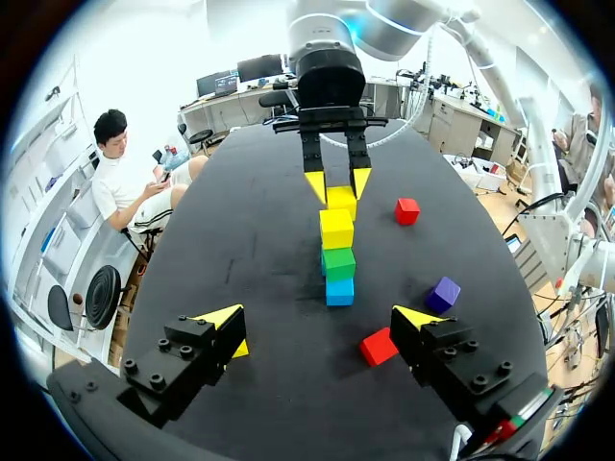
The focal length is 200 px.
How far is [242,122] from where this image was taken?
2605 millimetres

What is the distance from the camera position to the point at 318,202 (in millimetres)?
353

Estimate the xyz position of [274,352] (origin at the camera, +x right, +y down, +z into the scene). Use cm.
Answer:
(-4.8, 13.2, 19.5)

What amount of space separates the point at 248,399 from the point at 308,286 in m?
0.160

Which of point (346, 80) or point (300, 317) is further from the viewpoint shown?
point (300, 317)

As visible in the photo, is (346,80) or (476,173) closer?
(346,80)

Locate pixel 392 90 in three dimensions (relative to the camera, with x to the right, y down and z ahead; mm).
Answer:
(1039, -1986, 2120)

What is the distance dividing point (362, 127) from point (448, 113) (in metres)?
1.918

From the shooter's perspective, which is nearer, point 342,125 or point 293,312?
point 342,125

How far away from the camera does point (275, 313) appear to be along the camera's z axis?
0.227 metres

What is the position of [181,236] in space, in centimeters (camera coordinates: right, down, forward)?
(-25.3, 0.3, 31.7)

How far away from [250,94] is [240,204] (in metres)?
2.236

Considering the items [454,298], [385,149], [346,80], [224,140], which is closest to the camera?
[346,80]

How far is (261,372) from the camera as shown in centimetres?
18.0

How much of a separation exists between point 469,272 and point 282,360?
0.287m

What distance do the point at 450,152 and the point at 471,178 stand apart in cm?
33.4

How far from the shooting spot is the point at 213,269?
0.270 meters

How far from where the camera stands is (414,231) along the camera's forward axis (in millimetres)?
298

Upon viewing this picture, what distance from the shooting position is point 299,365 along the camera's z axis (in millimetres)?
186

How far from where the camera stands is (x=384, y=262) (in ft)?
0.873

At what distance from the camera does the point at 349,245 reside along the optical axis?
205 mm

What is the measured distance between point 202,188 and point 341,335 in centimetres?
42.6

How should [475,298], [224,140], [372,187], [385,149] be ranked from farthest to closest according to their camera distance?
[224,140] > [385,149] > [372,187] > [475,298]
